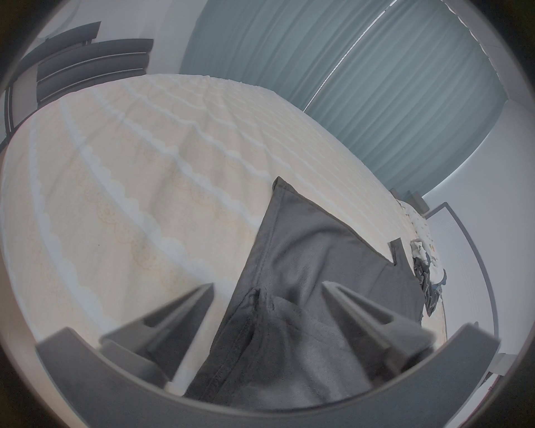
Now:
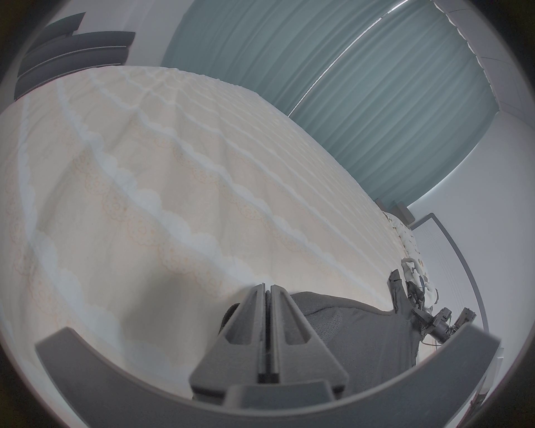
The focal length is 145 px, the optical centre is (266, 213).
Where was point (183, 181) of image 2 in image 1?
[247, 149]
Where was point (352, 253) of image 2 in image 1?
[352, 209]
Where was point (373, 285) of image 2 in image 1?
[371, 236]
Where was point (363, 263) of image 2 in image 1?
[362, 219]
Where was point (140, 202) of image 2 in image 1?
[230, 155]
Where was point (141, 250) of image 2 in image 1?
[235, 171]
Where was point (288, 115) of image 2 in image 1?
[303, 110]
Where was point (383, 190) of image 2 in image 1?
[397, 180]
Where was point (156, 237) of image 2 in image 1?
[241, 168]
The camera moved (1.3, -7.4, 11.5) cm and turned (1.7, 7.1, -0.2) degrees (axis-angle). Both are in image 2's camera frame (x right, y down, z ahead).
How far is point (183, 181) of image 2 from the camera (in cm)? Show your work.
In image 1: (247, 149)
Lens distortion: too large to triangulate
Estimated depth ≈ 11.8 cm
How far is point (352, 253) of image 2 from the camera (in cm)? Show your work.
In image 1: (352, 209)
Lens distortion: too large to triangulate
Estimated depth ≈ 24.0 cm
